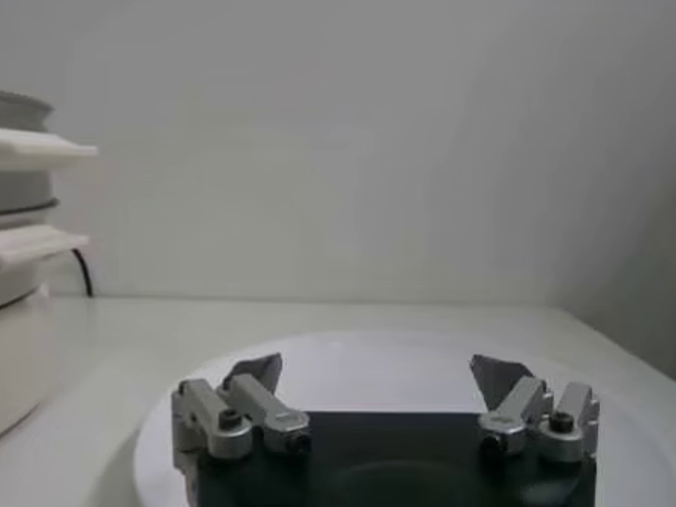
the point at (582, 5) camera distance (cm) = 62.1
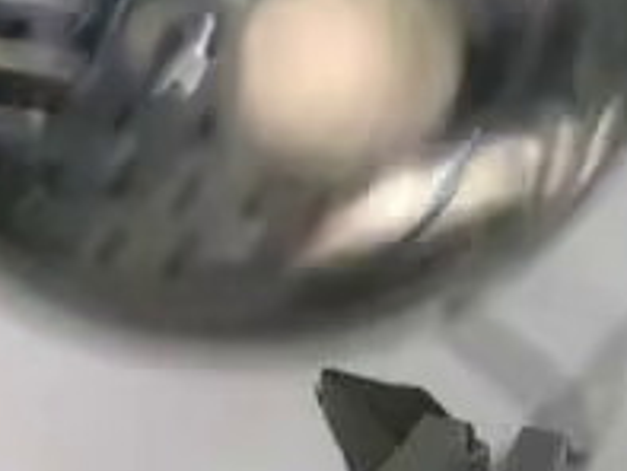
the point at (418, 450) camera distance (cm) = 18.5
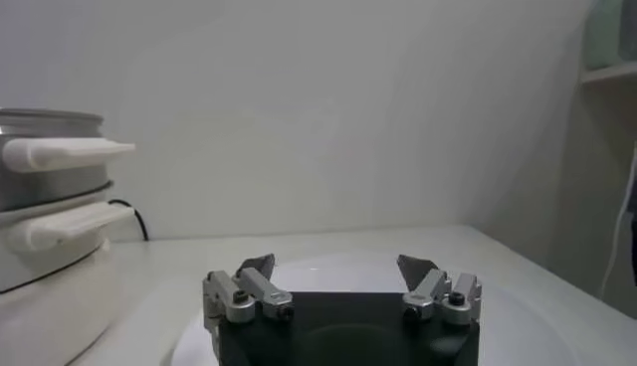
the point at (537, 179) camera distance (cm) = 67.0
